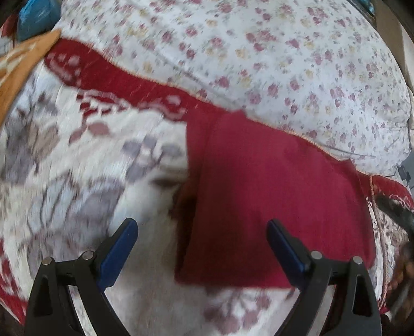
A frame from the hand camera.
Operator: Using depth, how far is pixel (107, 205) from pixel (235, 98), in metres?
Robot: Best guess: 0.316 m.
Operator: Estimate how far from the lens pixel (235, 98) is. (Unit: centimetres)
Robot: Roughly 33.4 cm from the viewpoint.
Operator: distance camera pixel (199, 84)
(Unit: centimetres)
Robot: The camera is 32.4 cm from pixel (199, 84).
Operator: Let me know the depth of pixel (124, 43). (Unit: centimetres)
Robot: It's roughly 26.7 cm from the lens.
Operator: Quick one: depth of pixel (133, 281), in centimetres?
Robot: I'd say 10.4 cm.
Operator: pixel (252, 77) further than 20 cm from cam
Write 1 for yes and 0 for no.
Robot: 1
